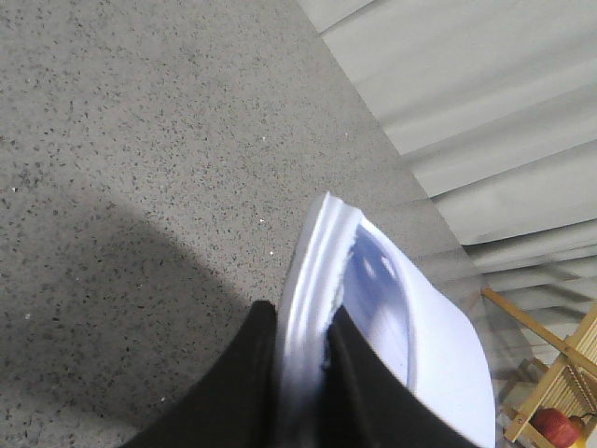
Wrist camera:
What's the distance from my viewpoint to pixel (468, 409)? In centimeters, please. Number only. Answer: 14.1
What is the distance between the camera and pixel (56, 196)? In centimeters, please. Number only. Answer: 23.3
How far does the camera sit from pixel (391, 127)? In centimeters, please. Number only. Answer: 70.8
